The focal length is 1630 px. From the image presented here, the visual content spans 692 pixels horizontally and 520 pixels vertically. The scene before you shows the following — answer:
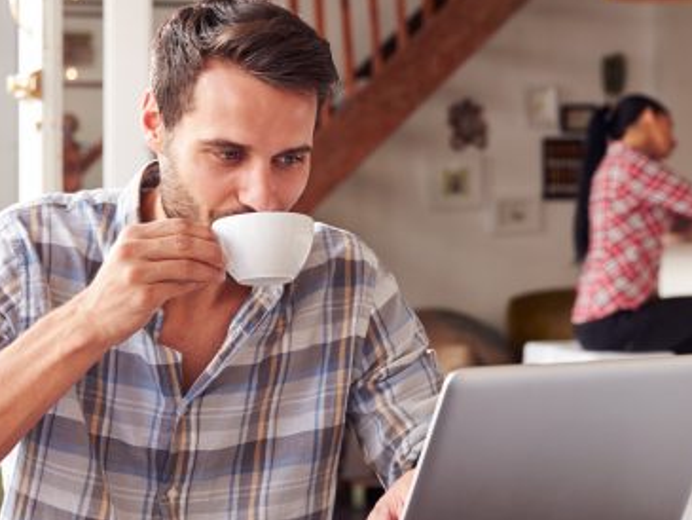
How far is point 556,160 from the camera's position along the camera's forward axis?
8113mm

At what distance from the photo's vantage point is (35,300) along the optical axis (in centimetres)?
163

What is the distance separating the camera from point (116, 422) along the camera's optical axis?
1633mm

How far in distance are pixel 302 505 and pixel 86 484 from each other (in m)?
0.23

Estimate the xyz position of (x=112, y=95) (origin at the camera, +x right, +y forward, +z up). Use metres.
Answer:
(-0.56, 3.94, 0.40)

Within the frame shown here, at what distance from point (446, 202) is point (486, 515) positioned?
6798 millimetres

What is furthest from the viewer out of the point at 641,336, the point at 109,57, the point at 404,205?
the point at 404,205

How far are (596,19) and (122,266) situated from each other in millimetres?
7016

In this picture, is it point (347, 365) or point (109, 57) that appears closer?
point (347, 365)

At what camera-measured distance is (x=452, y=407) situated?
1103 millimetres

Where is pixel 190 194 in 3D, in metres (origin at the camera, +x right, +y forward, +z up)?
(-0.15, 1.57, 0.06)

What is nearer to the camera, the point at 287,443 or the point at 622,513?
the point at 622,513

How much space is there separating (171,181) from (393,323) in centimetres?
33

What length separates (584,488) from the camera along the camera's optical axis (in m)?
1.22

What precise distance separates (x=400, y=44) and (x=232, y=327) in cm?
577

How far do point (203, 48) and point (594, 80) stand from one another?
676 cm

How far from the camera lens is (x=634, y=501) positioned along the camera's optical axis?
1266 mm

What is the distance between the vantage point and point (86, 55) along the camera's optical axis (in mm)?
4825

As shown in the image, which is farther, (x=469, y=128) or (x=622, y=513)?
(x=469, y=128)

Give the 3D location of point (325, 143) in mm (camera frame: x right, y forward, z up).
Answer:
(-91, 7093, 508)

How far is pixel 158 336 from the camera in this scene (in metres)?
1.64

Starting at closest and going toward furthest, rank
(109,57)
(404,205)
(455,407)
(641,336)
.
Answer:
1. (455,407)
2. (109,57)
3. (641,336)
4. (404,205)

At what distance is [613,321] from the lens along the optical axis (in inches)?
201
